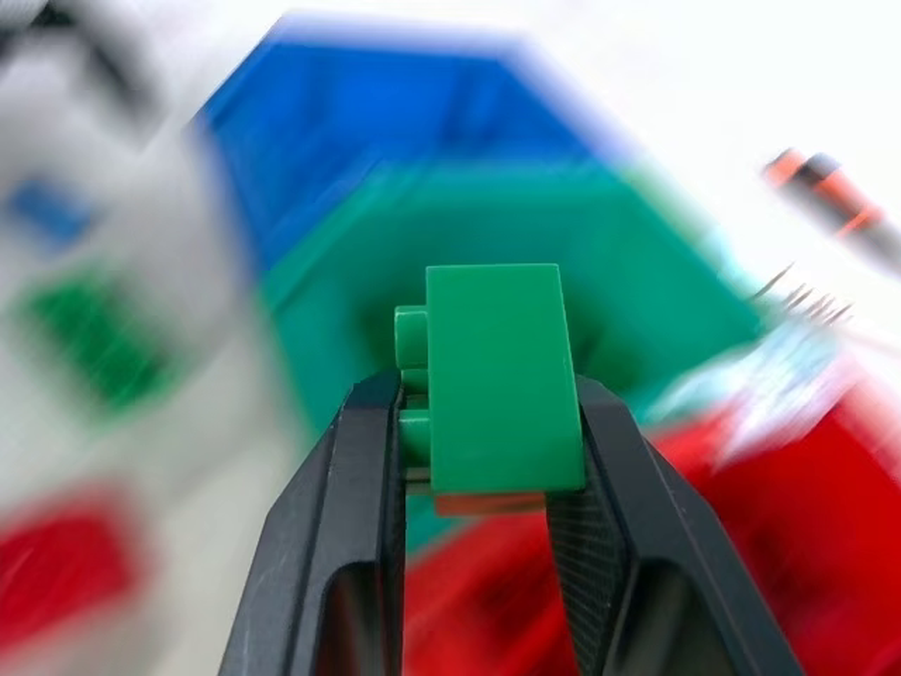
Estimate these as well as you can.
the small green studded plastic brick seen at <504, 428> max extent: 3.2cm
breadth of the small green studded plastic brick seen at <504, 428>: 1.9cm
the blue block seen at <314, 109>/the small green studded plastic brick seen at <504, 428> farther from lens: The blue block
